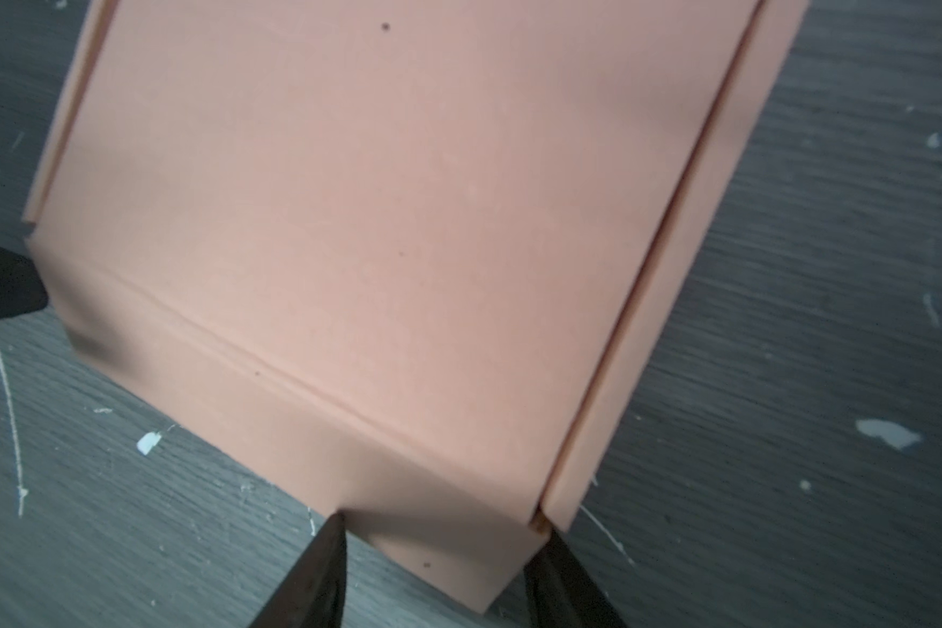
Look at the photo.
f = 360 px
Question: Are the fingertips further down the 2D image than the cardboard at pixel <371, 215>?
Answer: Yes.

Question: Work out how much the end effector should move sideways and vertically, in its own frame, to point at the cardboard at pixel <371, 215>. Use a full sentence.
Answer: To center the cardboard at pixel <371, 215> on the tool axis, the gripper moves 1.2 centimetres left and 7.3 centimetres up.

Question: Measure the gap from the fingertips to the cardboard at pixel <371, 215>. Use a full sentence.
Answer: Measured from the fingertips, the cardboard at pixel <371, 215> is 7.5 centimetres away.

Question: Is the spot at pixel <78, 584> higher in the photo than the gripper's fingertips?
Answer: No.

